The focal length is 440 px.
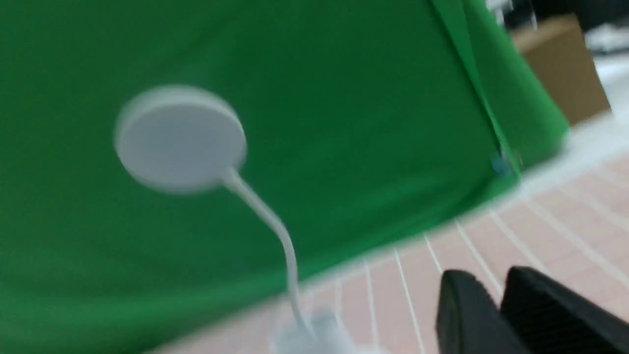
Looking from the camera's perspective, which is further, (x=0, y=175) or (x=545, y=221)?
(x=545, y=221)

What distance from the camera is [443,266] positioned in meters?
0.550

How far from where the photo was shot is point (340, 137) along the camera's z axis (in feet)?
1.663

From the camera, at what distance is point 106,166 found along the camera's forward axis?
0.426 metres

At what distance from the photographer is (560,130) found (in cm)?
63.3

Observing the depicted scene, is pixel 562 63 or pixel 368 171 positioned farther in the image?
pixel 562 63

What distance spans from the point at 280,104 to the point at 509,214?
0.337 m

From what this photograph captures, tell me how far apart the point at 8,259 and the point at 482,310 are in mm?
515

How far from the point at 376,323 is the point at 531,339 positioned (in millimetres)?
436

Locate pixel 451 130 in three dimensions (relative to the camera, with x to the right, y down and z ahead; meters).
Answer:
(0.160, -0.069, 0.558)

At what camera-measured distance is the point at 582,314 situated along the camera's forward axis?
0.289ft

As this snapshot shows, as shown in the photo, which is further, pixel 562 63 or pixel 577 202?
pixel 562 63

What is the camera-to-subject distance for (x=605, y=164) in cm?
58.3

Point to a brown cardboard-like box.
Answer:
[565, 69]

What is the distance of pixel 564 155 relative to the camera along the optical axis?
0.657 m

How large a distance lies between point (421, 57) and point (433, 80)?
35 millimetres

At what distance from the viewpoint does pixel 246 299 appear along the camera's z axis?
0.598 metres

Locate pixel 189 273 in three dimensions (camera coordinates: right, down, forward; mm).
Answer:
(-166, 109, 553)
